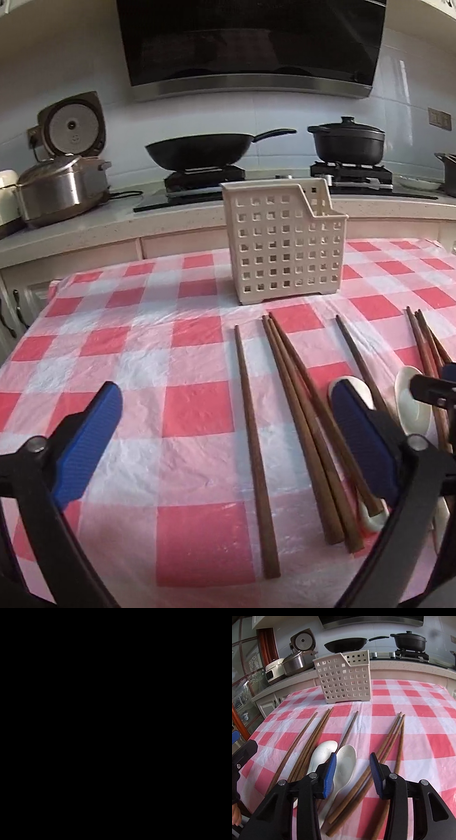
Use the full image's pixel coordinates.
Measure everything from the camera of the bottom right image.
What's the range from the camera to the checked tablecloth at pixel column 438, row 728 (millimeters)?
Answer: That's 166 millimeters.
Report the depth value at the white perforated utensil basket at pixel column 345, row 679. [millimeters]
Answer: 272 millimeters.
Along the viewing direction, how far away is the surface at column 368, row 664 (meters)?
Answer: 0.228 meters from the camera.
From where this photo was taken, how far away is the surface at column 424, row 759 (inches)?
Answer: Maybe 5.1 inches.
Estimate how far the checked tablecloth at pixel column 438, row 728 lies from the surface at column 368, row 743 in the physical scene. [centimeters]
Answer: Roughly 16.5 centimeters.
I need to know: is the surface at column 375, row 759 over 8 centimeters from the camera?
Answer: Yes
